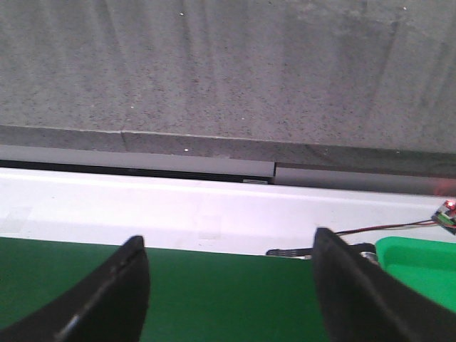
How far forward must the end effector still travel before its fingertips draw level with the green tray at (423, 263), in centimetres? I'd say 27.2cm.
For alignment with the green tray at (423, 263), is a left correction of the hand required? no
